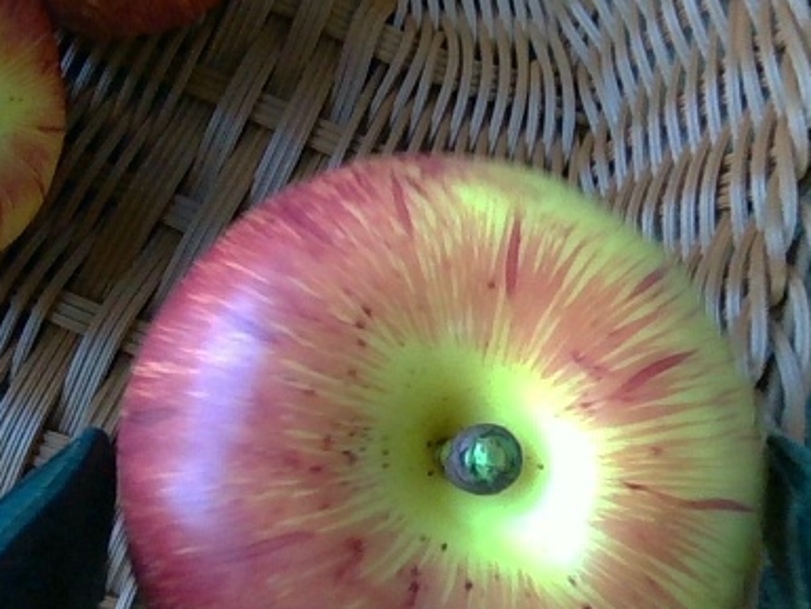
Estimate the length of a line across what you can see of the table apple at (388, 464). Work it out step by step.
Physical size: about 6.5 cm
Edges: (119, 464), (763, 464)
Apparent size = 763 - 119 = 644 px
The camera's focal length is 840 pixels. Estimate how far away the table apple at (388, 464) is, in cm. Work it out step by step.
Depth = focal length * physical size / apparent size = 840 * 6.5 / 644 = 8.5 cm
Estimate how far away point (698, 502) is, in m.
0.080
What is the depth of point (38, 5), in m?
0.163
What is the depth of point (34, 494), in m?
0.080
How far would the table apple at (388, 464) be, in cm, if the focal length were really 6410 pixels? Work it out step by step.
Depth = focal length * physical size / apparent size = 6410 * 6.5 / 644 = 64.7 cm
